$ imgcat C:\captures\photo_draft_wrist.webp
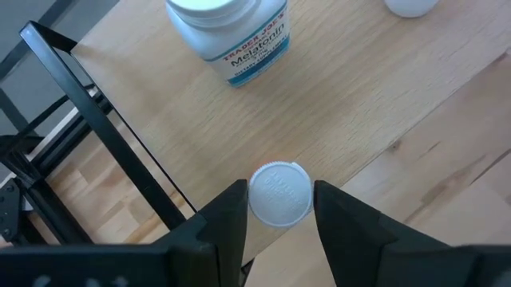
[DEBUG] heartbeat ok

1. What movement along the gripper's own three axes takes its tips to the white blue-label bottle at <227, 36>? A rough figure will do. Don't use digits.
twenty-three millimetres left, sixty-two millimetres up, twenty millimetres forward
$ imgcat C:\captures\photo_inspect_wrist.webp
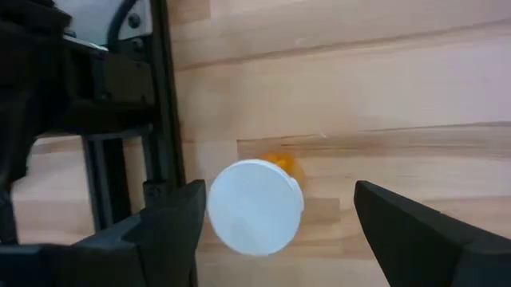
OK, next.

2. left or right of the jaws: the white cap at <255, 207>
left
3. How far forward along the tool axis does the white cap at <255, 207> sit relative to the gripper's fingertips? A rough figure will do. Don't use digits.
twelve millimetres
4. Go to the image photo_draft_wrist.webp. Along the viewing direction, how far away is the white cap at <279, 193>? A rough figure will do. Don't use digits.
one hundred three millimetres
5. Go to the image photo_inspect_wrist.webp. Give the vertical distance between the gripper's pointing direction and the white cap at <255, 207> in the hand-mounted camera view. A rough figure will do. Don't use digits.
sixteen millimetres down
